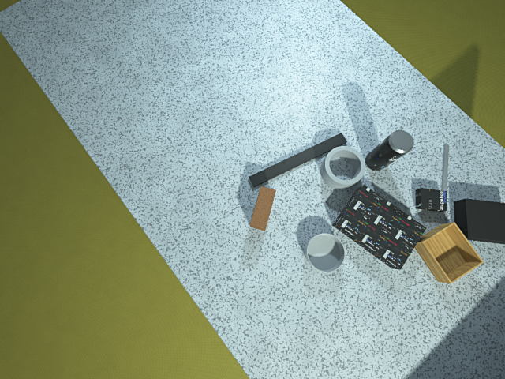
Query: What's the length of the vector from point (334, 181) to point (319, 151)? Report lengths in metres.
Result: 0.099
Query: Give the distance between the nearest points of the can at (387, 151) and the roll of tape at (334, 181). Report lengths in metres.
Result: 0.022
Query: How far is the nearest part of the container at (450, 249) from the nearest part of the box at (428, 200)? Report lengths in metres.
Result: 0.030
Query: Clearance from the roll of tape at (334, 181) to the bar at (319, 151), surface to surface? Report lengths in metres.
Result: 0.009
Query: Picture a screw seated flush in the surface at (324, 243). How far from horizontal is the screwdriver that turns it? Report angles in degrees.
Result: 90
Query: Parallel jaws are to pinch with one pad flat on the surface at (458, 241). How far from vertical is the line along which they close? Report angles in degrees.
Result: 89
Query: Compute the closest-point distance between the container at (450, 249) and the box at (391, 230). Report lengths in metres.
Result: 0.007
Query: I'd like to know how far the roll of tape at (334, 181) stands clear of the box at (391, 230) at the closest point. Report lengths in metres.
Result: 0.014
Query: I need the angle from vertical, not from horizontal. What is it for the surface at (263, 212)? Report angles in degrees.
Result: 90
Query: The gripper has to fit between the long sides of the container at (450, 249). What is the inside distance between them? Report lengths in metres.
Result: 0.086
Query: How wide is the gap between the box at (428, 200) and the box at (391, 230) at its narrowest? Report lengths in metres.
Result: 0.044
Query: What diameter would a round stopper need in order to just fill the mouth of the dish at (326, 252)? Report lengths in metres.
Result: 0.084
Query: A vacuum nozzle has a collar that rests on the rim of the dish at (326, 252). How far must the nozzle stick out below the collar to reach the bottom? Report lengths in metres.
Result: 0.029
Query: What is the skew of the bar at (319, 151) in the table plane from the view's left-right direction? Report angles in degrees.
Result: 26
